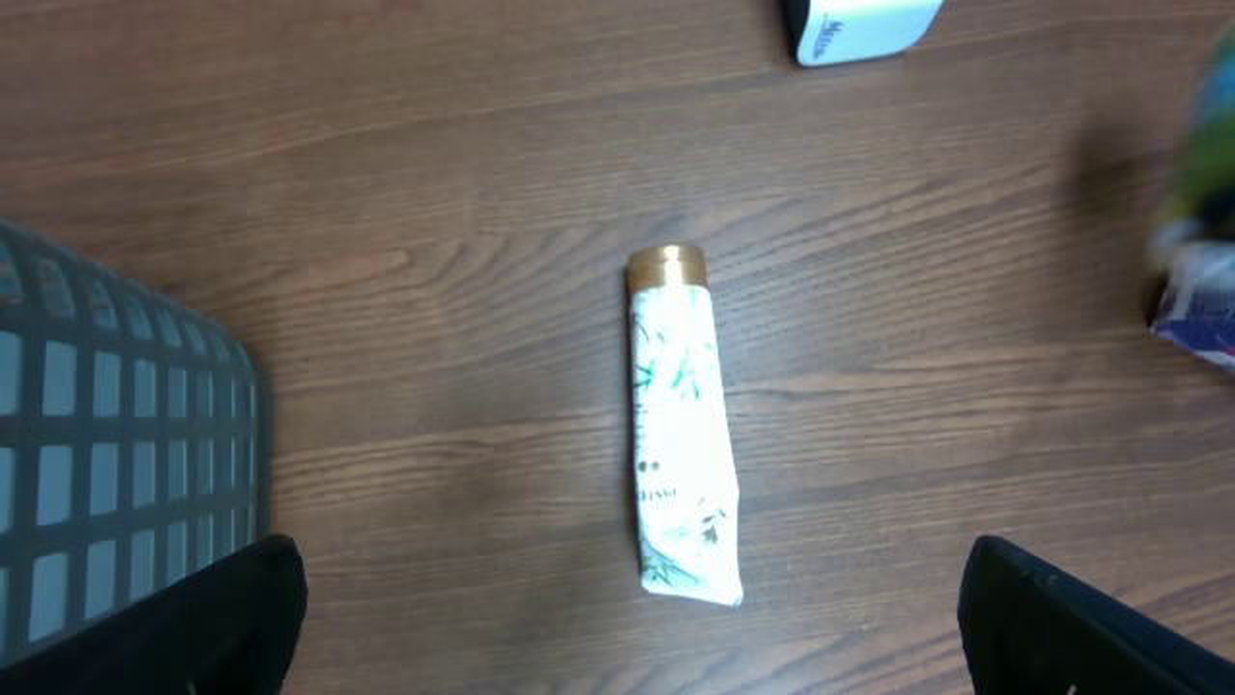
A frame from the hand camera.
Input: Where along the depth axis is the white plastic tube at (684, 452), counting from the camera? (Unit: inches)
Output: 14.0 inches
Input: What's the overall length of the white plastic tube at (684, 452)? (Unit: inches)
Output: 8.0 inches
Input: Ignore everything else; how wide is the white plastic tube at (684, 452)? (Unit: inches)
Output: 2.1 inches
